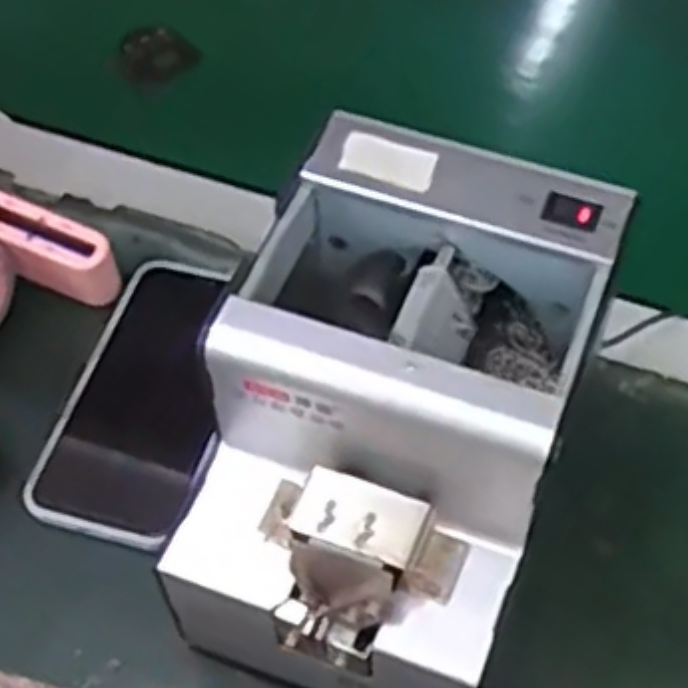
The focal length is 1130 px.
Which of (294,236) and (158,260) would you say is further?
(158,260)

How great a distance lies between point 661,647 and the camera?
0.47 metres

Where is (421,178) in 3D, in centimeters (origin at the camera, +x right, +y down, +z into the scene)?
(2.9, -6.2, 42.2)

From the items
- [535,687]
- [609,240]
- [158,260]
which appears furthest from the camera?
[158,260]

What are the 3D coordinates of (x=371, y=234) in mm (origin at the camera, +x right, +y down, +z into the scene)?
(11, -43, 446)

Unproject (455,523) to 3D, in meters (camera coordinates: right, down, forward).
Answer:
(0.042, 0.067, 0.419)

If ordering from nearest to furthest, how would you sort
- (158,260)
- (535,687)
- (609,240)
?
(609,240)
(535,687)
(158,260)

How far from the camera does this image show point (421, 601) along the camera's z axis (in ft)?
1.31

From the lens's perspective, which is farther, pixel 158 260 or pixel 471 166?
pixel 158 260

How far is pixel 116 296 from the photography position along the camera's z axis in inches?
22.89

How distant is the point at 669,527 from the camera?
1.620 ft

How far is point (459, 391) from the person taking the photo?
390 millimetres

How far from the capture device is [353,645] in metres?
0.40

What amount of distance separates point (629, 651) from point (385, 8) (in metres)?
0.60

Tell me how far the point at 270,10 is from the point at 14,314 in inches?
16.84

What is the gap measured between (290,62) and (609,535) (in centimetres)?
56.5

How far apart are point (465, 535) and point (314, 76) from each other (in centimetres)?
60.4

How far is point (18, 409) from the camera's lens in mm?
535

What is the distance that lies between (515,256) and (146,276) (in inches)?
8.62

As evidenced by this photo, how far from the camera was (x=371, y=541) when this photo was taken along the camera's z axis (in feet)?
1.28

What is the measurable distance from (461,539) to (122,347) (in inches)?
8.66

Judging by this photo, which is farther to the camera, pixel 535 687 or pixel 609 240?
pixel 535 687

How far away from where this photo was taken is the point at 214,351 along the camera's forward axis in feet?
1.28
